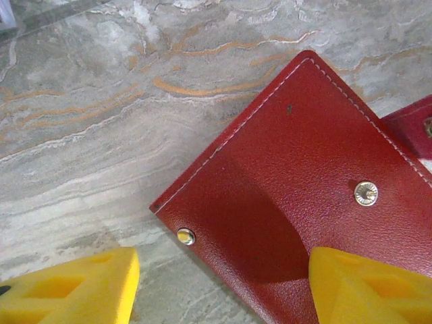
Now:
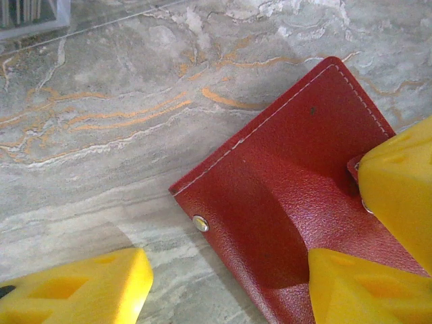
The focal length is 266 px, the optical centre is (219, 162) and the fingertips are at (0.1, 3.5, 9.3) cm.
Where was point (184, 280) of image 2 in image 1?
[145, 266]
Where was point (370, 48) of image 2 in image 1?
[327, 27]
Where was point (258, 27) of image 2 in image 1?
[207, 15]
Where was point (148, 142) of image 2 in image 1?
[102, 134]
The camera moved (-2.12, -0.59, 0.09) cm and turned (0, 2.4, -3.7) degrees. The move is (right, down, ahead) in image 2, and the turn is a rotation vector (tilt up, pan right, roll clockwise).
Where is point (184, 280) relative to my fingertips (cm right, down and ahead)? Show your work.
Same point in image 1: (145, 266)
Lens distortion: small
Without the rotation = (145, 266) rotated by (0, -2.4, 3.7) degrees = (126, 262)
Disparity in x = 126 - 184 = -58 px
Pixels from centre = 126 - 219 = -93 px
Depth = (focal length * move right - pixels from centre * move ahead) / disparity = (266 * (-2.12) - (-93) * 0.09) / (-58) = (-563.92 - (-8.37)) / (-58) = -555.55 / (-58) = 9.6 cm
Right of the camera = (x - centre x) * depth / focal length = (184 - 219) * 9.6 / 266 = -1.3 cm
Down from the camera = (y - centre y) * depth / focal length = (280 - 162) * 9.6 / 266 = 4.3 cm
Offset = (right, down, depth) - fingertips = (-1.3, 4.3, 9.6) - (0.1, 3.5, 9.3) = (-1.4, 0.8, 0.3) cm
If I closed now, would that point be between the fingertips? yes
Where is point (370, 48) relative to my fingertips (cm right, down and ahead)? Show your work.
Same point in image 1: (327, 27)
Lens distortion: small
Without the rotation = (327, 27) rotated by (0, -2.4, 3.7) degrees = (323, 36)
Disparity in x = 323 - 370 = -47 px
Pixels from centre = 323 - 219 = 104 px
Depth = (focal length * move right - pixels from centre * move ahead) / disparity = (266 * (-2.12) - 104 * 0.09) / (-47) = (-563.92 - 9.36) / (-47) = -573.28 / (-47) = 12.2 cm
Right of the camera: about 7.1 cm
Down from the camera: about -5.3 cm
Offset = (right, down, depth) - fingertips = (7.1, -5.3, 12.2) - (0.1, 3.5, 9.3) = (7.0, -8.8, 2.9) cm
If I closed now, would that point be between the fingertips? no
